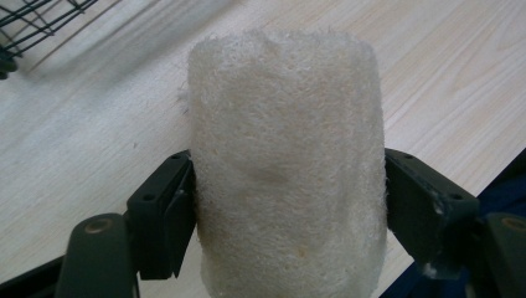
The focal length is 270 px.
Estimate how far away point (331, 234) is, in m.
0.072
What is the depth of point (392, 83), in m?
0.147
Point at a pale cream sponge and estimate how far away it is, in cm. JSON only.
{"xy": [287, 145], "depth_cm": 6.8}
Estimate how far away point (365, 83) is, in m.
0.073
